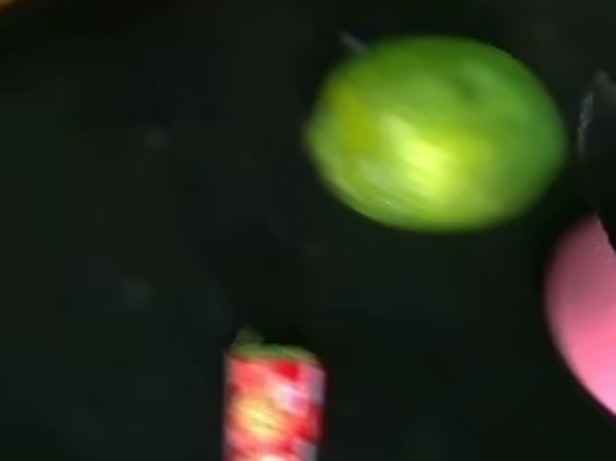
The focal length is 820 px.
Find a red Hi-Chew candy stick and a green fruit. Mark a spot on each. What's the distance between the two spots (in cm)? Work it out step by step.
Red Hi-Chew candy stick: pixel (273, 375), depth ≈ 29.7 cm
Green fruit: pixel (434, 133), depth ≈ 25.2 cm
Gap across the image ≈ 9.8 cm
Depth gap = 29.7 − 25.2 = 4.5 cm
Distance = √(gap across the image² + depth gap²) = √(9.8² + 4.5²) = 10.8 cm
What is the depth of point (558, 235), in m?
0.32
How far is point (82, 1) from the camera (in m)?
0.30
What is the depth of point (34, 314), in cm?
30.2
